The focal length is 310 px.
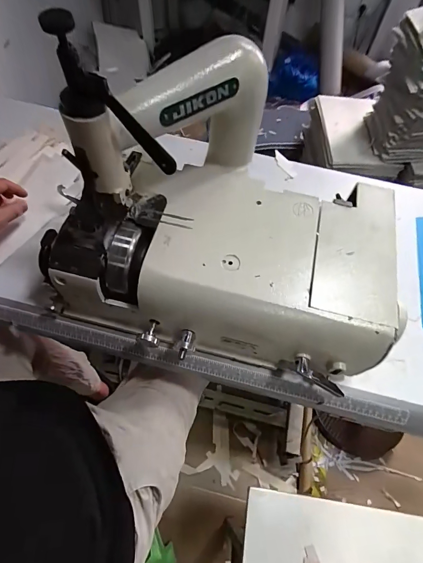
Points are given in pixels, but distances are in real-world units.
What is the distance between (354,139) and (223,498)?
138.6 centimetres

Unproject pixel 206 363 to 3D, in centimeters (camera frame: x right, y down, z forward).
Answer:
(-0.8, 13.4, 49.6)

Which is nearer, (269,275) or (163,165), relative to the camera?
(163,165)

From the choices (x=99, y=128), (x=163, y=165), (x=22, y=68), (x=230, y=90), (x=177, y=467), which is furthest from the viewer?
(x=22, y=68)

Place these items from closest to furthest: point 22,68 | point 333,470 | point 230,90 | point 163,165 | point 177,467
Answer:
point 163,165
point 230,90
point 177,467
point 22,68
point 333,470

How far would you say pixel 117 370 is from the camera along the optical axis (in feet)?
3.71

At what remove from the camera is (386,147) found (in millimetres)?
1079

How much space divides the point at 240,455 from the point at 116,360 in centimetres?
55.8

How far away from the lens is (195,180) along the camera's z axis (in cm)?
48.3

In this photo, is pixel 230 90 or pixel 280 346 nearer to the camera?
pixel 230 90

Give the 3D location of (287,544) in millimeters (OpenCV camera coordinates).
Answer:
(138, 479, 540)

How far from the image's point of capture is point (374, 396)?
1.548ft

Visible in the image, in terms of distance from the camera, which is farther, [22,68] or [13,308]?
[22,68]

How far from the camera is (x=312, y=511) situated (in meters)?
0.56

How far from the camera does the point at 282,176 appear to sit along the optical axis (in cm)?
69.9

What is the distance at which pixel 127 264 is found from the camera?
45.0 cm

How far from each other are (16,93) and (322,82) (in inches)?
76.73

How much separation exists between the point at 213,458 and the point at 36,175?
3.219 feet

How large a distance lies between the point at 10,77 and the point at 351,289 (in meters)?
0.76

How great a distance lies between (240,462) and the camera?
1032 millimetres

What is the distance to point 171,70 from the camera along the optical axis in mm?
357

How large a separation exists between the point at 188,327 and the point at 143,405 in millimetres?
187

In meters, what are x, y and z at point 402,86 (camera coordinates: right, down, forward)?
(0.627, -0.640, 1.052)
